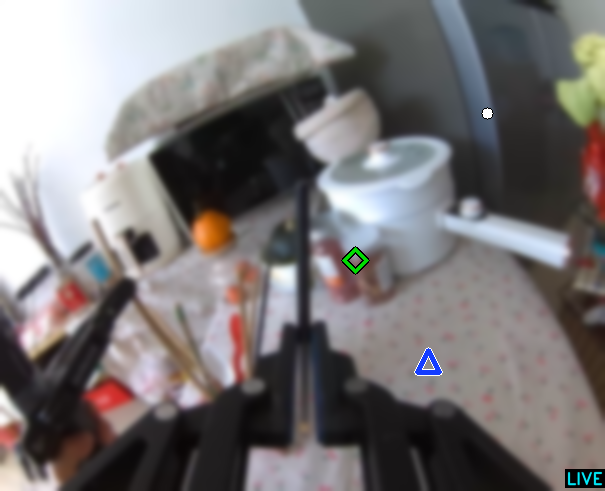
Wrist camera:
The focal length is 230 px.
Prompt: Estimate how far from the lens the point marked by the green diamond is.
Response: 0.404 m

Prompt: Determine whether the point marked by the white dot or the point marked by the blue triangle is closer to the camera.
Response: The point marked by the blue triangle

